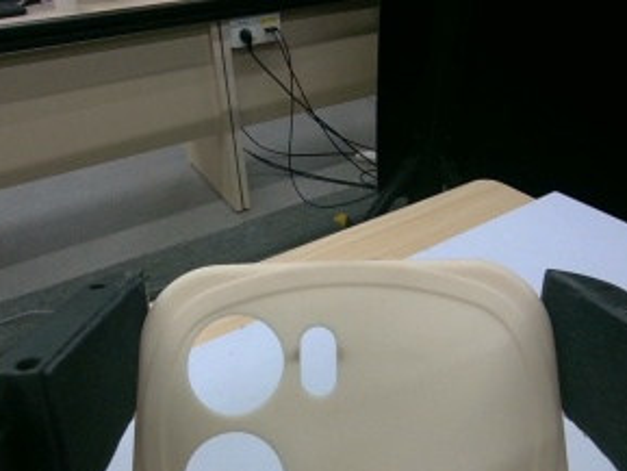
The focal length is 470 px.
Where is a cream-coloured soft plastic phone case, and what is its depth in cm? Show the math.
Position in the image: (426, 441)
Opposite edges: (139, 390), (556, 390)
Apparent span = 556 - 139 = 417 px
Real span: about 7.5 cm
Depth = focal length * real span / apparent span = 470 * 7.5 / 417 = 8.5 cm
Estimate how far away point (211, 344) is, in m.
0.387
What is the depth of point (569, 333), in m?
0.084
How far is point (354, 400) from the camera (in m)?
0.084
